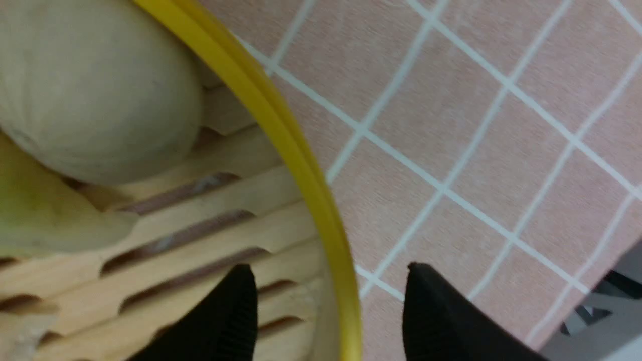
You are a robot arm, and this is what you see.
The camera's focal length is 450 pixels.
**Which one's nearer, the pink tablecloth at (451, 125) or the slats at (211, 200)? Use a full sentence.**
Looking at the pink tablecloth at (451, 125) and the slats at (211, 200), what sits nearer the lens is the slats.

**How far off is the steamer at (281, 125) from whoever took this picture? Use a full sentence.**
The depth at the steamer at (281, 125) is 107 millimeters.

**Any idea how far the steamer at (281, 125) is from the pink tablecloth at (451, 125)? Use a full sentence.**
The distance separating the steamer at (281, 125) and the pink tablecloth at (451, 125) is roughly 91 millimeters.

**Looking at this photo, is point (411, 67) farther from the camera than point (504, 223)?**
no

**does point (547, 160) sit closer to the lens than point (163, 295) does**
no

